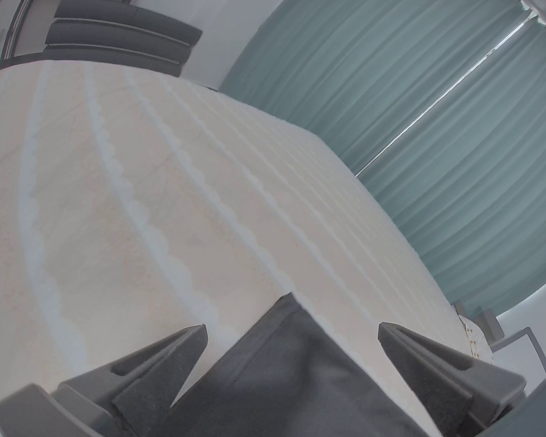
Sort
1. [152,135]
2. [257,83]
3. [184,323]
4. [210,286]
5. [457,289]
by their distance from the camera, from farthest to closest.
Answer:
[257,83] → [457,289] → [152,135] → [210,286] → [184,323]

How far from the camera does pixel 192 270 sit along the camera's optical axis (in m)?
0.125

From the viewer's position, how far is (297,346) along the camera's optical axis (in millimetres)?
123

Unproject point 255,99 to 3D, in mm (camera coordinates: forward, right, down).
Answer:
(1604, -180, -1106)

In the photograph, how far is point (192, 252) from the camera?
13.4 cm

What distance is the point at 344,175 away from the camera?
756 millimetres

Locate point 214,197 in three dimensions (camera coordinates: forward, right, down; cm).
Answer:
(18.8, -5.9, -2.2)

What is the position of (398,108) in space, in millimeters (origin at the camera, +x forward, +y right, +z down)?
(1008, 817, -767)

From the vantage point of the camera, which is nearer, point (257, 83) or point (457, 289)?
point (457, 289)

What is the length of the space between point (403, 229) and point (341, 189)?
972mm

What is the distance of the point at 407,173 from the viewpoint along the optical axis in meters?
1.078

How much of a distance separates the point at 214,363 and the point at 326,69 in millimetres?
1715

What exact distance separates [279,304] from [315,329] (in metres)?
0.041

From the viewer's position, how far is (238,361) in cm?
9.5

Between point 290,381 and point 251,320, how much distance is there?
0.052 m

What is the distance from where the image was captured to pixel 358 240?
35.4 centimetres

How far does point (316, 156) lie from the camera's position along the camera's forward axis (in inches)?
25.25

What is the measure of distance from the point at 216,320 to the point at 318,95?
1607mm

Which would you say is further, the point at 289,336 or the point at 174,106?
the point at 174,106

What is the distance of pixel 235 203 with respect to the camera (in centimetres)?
20.1

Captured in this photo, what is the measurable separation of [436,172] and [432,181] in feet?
0.223

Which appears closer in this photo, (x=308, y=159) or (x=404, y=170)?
(x=308, y=159)

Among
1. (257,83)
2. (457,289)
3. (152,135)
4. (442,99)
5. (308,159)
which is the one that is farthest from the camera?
(257,83)
